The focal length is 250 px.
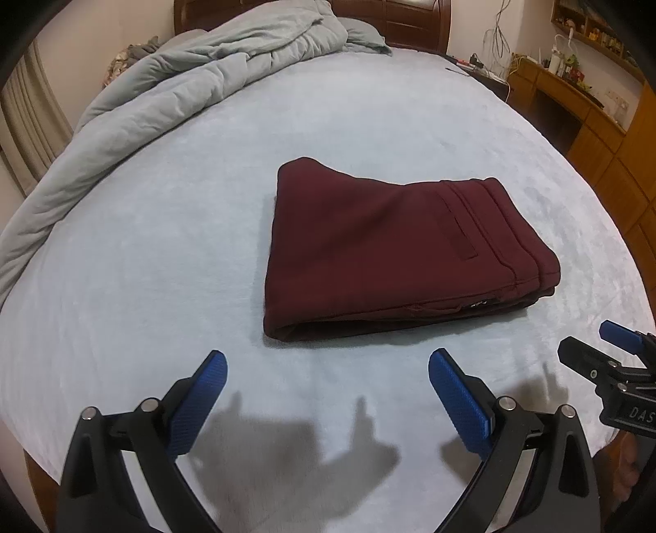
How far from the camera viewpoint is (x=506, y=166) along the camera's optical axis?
0.375m

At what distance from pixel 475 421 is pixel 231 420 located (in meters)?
0.185

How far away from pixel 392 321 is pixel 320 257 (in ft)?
0.254

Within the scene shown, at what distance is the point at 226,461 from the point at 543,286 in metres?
0.317

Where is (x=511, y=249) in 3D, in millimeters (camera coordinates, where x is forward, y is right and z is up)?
(194, 173, 29)

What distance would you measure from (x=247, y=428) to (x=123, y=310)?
20.0 cm

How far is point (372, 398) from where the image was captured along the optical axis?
0.626 feet

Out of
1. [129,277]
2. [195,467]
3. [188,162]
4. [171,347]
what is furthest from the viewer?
[188,162]

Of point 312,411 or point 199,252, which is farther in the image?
point 199,252

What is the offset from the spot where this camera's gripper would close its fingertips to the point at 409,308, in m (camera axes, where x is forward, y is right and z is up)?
(0.053, 0.061, 0.014)

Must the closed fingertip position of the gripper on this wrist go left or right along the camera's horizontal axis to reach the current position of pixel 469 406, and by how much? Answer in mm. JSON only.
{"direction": "right", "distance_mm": 51}

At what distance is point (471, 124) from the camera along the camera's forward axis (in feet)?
1.518

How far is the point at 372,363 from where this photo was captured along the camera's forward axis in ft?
0.675

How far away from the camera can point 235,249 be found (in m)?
0.273

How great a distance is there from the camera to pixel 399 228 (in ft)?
0.723

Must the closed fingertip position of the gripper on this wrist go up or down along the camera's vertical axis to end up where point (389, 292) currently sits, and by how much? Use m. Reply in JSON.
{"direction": "up", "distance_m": 0.026}

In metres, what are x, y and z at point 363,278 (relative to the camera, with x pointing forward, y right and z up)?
(0.191, 0.026, 0.002)

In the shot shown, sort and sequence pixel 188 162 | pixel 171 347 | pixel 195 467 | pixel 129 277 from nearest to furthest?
pixel 195 467 → pixel 171 347 → pixel 129 277 → pixel 188 162

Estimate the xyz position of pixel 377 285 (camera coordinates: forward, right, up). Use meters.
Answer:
(0.188, 0.037, -0.003)

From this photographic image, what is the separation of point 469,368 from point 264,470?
20.0 cm

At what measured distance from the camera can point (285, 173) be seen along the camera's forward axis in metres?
0.267

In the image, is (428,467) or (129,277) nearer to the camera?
(428,467)

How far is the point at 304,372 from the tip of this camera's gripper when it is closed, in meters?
0.085

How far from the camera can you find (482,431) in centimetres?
6.1

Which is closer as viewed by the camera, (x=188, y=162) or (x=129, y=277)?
(x=129, y=277)

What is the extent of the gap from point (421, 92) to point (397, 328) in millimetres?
713

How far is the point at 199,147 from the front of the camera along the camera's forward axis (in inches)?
15.93
